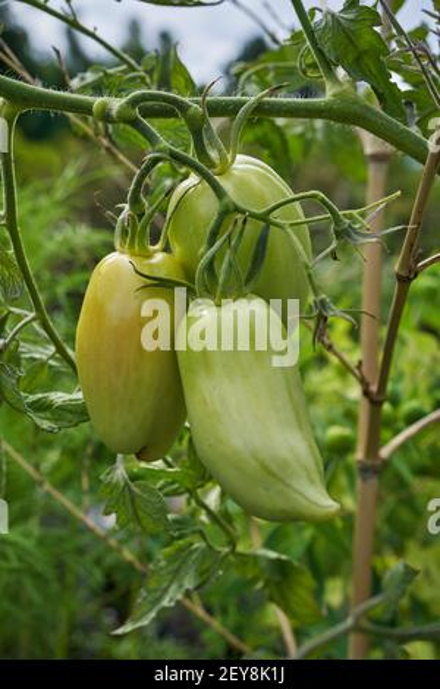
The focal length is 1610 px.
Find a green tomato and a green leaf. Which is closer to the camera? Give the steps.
Green tomato: pixel (250, 418), depth ≈ 57.6 cm
Green leaf: pixel (170, 579), depth ≈ 82.1 cm
Comparison: 57.6 < 82.1
Answer: green tomato
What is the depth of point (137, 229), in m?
0.631
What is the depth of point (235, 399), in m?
0.579
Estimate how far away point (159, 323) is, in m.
0.613
